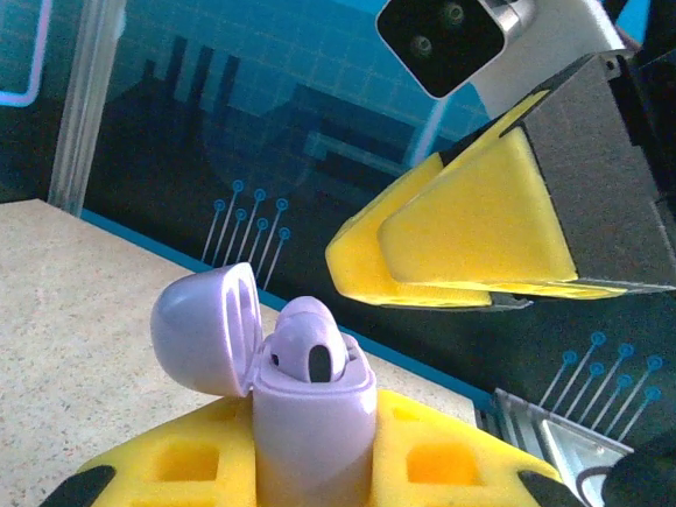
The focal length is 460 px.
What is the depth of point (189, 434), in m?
0.070
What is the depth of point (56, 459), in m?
0.307
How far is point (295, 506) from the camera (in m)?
0.068
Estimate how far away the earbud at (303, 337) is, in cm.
7.3
